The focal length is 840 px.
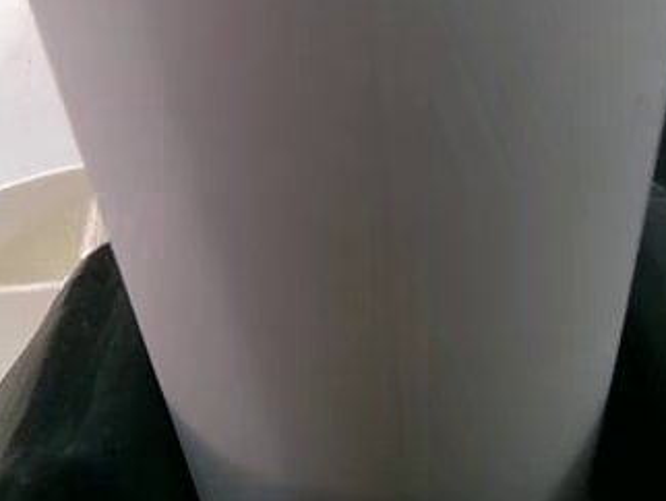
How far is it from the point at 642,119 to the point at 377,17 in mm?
21

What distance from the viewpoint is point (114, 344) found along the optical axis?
0.063m

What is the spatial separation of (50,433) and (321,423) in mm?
19

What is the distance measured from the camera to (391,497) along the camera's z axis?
0.061 meters

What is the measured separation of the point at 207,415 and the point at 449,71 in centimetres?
3.0

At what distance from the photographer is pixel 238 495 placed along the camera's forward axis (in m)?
0.065

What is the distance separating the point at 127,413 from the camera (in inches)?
2.38

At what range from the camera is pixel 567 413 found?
0.060m

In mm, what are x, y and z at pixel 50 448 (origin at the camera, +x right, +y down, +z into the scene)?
(-19, 13, 58)

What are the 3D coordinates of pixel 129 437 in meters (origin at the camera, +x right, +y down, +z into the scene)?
(-0.014, 0.013, 0.060)

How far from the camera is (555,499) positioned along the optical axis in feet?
0.215

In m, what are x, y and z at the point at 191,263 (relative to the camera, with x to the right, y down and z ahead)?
(-0.009, 0.001, 0.055)

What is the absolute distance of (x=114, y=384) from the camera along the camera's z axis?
0.061 meters

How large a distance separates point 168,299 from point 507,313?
22mm

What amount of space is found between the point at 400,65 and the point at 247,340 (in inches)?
0.80

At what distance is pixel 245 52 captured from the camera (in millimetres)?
52

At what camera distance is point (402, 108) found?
0.053 metres
